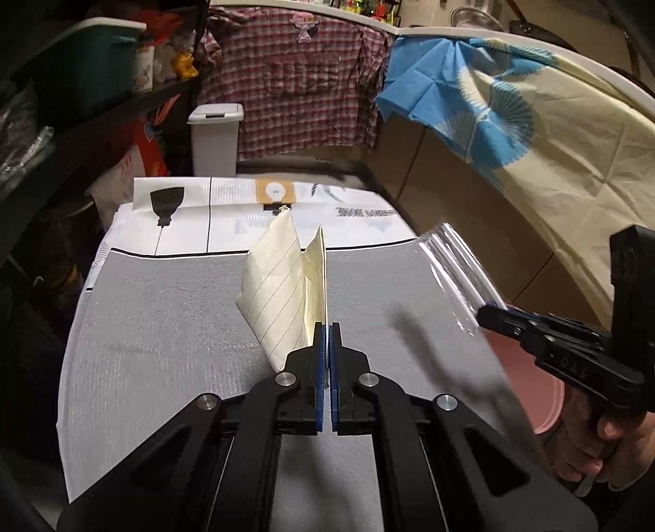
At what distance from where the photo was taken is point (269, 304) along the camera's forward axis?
125mm

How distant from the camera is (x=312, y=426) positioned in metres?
0.063

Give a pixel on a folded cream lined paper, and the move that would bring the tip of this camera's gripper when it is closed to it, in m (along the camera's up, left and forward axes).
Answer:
(283, 287), offset (0.024, 0.023, -0.003)

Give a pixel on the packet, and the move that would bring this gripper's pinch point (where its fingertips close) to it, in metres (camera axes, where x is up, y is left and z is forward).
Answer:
[459,266], offset (0.035, -0.110, 0.061)

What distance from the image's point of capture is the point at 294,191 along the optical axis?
36.6cm

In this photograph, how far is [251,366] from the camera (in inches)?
7.66

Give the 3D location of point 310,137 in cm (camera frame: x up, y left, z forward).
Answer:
(57.3, 7.9, 101.9)

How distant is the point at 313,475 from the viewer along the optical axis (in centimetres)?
13.9

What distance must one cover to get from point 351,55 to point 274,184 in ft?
2.877

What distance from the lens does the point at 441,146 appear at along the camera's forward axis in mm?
685

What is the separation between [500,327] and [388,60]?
112.4 centimetres

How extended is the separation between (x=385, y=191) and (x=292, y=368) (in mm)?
1069

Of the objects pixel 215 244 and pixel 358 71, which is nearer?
pixel 215 244

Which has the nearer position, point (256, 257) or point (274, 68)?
point (256, 257)

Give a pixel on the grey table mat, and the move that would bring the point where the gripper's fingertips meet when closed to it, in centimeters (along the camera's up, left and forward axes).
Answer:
(164, 327), offset (-2.2, 15.0, 6.2)

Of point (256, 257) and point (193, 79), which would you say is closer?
point (256, 257)

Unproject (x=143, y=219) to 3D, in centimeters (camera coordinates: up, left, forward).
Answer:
(6.6, 25.6, 27.7)

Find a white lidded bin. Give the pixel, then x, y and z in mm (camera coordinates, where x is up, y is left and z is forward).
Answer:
(215, 139), at (432, 383, 721)

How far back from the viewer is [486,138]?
17.78 inches

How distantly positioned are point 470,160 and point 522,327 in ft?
1.863

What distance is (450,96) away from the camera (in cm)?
54.1
